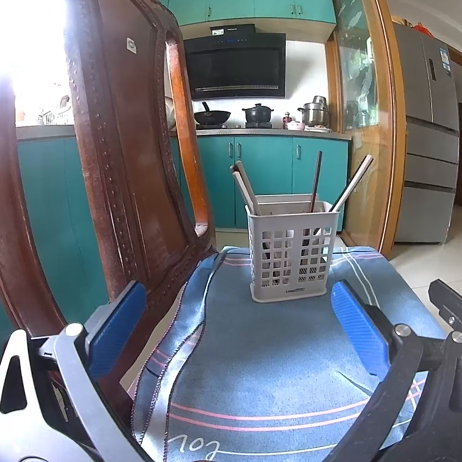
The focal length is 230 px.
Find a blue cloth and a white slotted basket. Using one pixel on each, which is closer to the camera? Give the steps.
Blue cloth: at (241, 377), depth ≈ 22.5 cm
White slotted basket: at (291, 242), depth ≈ 34.4 cm
Compare the depths: 22.5 < 34.4
Answer: blue cloth
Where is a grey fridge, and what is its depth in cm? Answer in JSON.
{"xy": [427, 219], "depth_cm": 137.4}
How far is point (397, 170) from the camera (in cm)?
97.2
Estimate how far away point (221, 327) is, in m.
0.306
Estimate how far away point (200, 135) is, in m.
1.587
